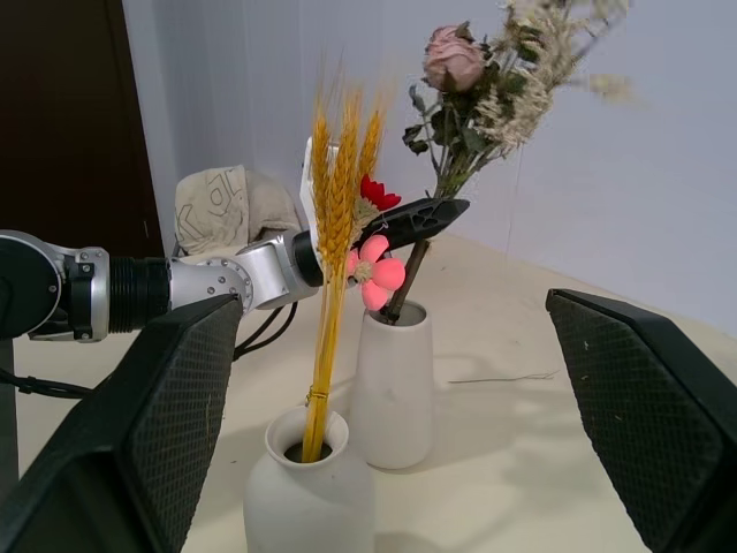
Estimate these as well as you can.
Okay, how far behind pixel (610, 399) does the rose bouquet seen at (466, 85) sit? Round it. by 19 cm
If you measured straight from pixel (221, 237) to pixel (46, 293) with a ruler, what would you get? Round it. The distance is about 95 cm.
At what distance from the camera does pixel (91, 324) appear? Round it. 28 cm, roughly.
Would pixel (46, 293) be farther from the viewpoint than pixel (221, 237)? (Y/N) N
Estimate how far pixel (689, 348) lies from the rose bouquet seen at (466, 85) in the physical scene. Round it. My estimate is 24 cm.
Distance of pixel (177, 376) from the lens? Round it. I'd say 7 cm.
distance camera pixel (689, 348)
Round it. Its depth is about 7 cm.
